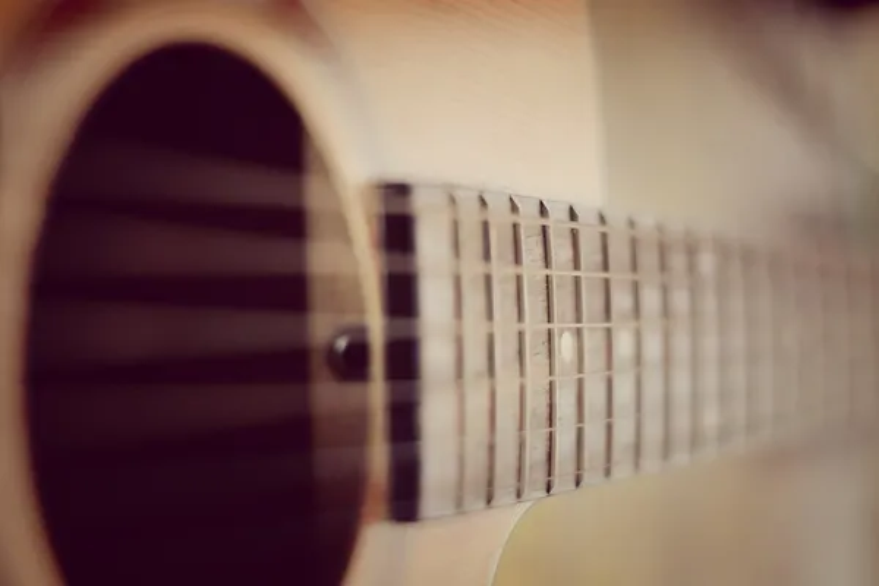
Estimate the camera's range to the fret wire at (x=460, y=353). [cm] Looks like 24.6 cm.
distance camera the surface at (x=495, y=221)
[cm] Roughly 25.5 cm from the viewpoint.
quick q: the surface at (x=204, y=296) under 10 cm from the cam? Nope
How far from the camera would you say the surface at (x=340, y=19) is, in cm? Approximately 23.8 cm.
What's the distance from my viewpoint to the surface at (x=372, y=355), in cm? The camera is 23.3 cm from the surface at (x=372, y=355).
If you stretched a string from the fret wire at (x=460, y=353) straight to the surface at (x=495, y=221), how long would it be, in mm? I'd say 26 mm.
